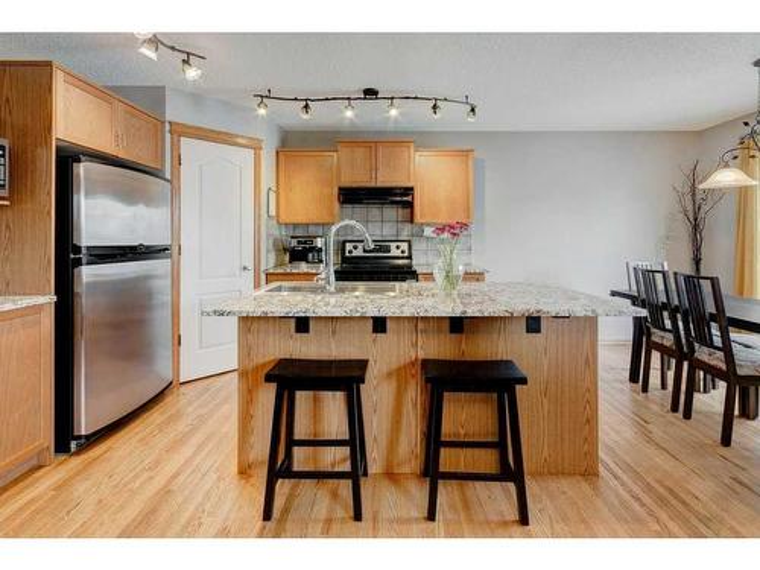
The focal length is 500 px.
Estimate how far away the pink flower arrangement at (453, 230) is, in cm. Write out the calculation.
Opposite edges: (432, 230), (468, 230)
Physical size: about 18.3 cm
Size in pixels = 468 - 432 = 36 px
Distance = focal length * physical size / size in pixels = 500 * 18.3 / 36 = 254.2 cm
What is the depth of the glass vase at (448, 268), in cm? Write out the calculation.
Opposite edges: (453, 243), (444, 294)
Physical size: about 25.9 cm
Size in pixels = sqrt((453 - 444)^2 + (294 - 243)^2) = 52 px
Distance = focal length * physical size / size in pixels = 500 * 25.9 / 52 = 249.0 cm
